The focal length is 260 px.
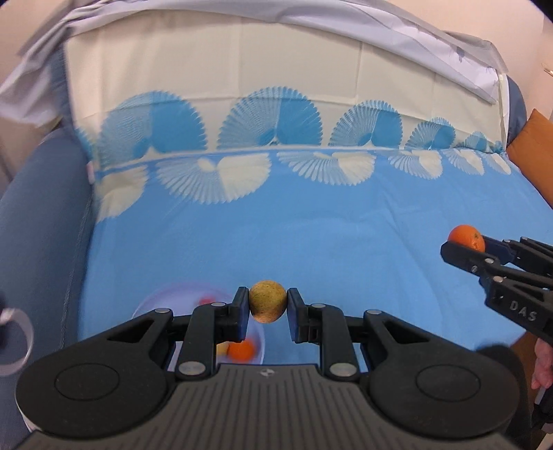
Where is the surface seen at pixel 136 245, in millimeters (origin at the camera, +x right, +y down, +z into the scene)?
(-254, 27, 443)

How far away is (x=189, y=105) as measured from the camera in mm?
508

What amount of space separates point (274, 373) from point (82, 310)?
0.426m

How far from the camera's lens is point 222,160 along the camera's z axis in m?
0.604

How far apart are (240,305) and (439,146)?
99.1 cm

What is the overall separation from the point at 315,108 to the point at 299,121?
2.20 inches

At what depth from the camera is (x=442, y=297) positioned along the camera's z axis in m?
0.396

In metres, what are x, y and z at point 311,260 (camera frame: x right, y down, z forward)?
(0.075, 0.053, 0.449)

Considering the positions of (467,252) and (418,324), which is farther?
(418,324)

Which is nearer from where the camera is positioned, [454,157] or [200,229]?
[200,229]

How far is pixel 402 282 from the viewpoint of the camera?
0.422 metres

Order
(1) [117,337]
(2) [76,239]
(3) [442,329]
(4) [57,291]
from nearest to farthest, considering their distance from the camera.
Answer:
(1) [117,337]
(4) [57,291]
(3) [442,329]
(2) [76,239]

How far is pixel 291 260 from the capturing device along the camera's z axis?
447 millimetres

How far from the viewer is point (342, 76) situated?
1.833 feet

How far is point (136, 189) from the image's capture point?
0.538 meters

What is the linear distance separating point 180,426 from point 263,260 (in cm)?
40.5

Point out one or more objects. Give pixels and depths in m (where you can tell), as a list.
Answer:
- blue cloth (310, 235): 0.486 m
- pale bowl (152, 303)
- small tan-yellow fruit (268, 302): 0.133 m

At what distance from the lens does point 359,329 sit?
0.095 metres
